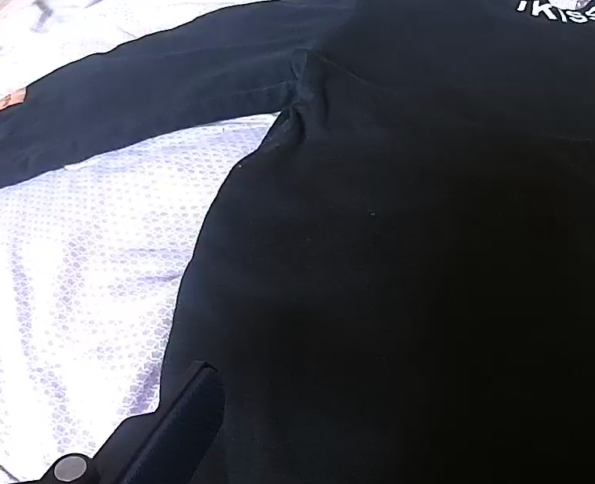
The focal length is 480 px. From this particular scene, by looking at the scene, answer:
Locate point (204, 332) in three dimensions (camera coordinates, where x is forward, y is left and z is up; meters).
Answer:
(0.177, 0.036, -0.033)

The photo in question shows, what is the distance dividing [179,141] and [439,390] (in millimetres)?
195

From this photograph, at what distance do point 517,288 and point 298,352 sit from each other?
89 millimetres

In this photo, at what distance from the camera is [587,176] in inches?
8.52

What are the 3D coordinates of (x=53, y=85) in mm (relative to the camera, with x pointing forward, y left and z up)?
(329, 196, 116)

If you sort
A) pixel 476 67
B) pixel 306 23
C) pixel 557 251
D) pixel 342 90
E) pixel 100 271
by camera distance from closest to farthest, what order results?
pixel 557 251 < pixel 100 271 < pixel 342 90 < pixel 476 67 < pixel 306 23

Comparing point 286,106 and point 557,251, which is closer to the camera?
point 557,251

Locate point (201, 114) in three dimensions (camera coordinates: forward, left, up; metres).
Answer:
(0.278, 0.059, 0.074)

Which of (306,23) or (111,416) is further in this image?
(306,23)

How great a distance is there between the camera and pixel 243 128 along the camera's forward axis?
0.274m

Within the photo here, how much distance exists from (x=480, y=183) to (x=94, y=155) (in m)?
0.217

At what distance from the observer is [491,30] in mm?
327

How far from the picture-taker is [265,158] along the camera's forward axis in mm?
229

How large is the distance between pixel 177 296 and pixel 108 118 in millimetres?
156

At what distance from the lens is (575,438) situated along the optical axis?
5.42 inches

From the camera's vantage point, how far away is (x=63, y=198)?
0.248 metres

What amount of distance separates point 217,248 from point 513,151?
0.517 ft

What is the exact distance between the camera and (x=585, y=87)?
10.68 inches

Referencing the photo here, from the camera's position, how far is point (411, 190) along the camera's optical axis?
0.211 m

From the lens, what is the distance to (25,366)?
0.631 feet

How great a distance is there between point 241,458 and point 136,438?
0.079 m

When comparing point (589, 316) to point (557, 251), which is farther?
point (557, 251)

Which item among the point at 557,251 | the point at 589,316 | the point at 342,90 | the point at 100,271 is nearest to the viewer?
the point at 589,316
